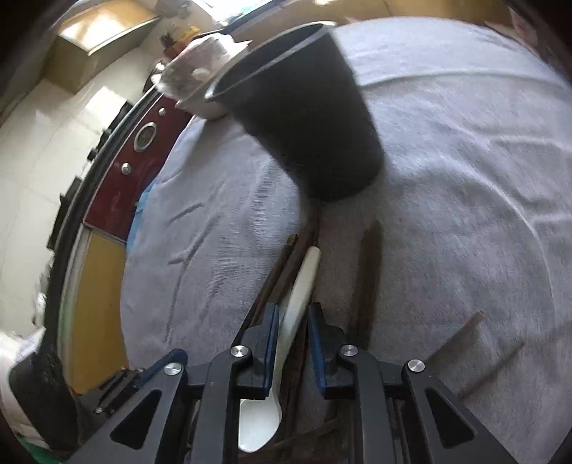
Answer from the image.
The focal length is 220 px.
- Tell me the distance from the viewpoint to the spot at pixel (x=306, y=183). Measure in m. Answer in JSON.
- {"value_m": 0.142}
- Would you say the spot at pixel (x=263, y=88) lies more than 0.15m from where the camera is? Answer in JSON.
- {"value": false}
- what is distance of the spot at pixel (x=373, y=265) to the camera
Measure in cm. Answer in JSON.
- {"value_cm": 12.0}
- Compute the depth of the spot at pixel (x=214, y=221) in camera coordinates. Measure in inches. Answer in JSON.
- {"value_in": 8.7}
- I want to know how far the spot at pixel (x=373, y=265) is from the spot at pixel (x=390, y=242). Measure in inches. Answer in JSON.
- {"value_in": 0.7}
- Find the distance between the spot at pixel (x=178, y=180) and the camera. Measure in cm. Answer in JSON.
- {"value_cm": 33.3}
